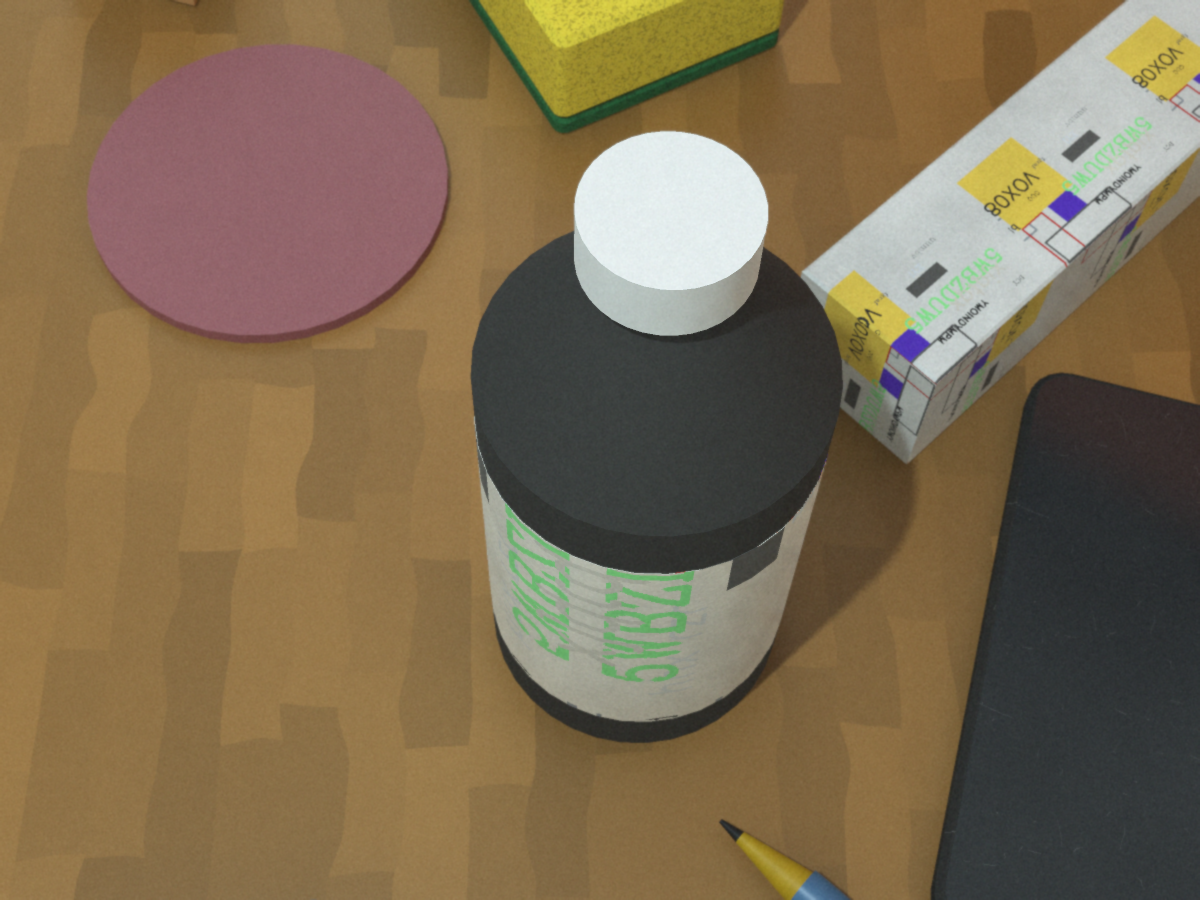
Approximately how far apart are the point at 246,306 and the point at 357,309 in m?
0.028

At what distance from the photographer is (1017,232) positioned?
0.410m

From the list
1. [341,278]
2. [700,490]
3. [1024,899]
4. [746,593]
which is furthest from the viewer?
[341,278]

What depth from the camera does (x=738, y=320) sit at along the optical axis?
281 mm

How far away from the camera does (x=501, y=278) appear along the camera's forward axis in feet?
1.476

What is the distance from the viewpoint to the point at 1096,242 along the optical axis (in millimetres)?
412

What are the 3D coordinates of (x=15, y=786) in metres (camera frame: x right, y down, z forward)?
(-0.130, 0.075, 0.385)

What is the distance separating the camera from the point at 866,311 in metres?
0.399

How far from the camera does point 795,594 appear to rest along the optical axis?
16.12 inches

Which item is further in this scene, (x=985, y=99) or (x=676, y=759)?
(x=985, y=99)

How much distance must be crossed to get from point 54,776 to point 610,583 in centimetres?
15.0

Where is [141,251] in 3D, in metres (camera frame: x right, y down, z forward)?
(-0.118, -0.051, 0.447)

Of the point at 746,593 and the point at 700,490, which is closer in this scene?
the point at 700,490

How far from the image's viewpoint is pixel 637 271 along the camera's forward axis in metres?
0.262

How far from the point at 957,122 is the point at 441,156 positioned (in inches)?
5.58

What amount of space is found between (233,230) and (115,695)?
5.00 inches

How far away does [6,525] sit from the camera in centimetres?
41.4
